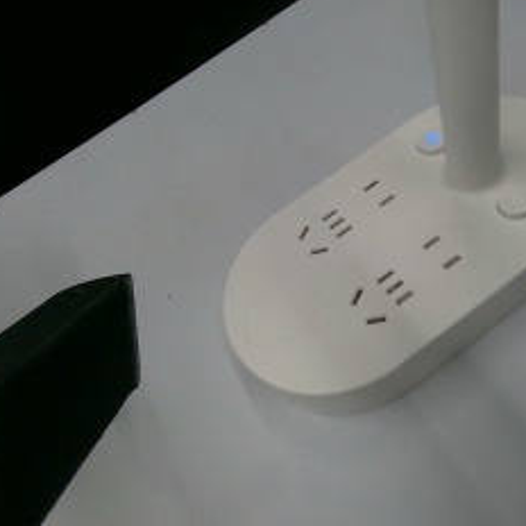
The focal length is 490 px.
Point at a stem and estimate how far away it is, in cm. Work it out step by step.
Pixel: (463, 71)
Opposite edges: (438, 86), (497, 85)
Apparent size = sqrt((497 - 438)^2 + (86 - 85)^2) = 59 px
Physical size ≈ 2.1 cm
Distance from the camera = focal length * physical size / apparent size = 490 * 2.1 / 59 = 17.4 cm
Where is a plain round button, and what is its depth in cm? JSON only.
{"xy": [515, 205], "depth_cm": 20.1}
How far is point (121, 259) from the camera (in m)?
0.302
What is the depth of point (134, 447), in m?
0.230
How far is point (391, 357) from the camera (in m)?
0.185
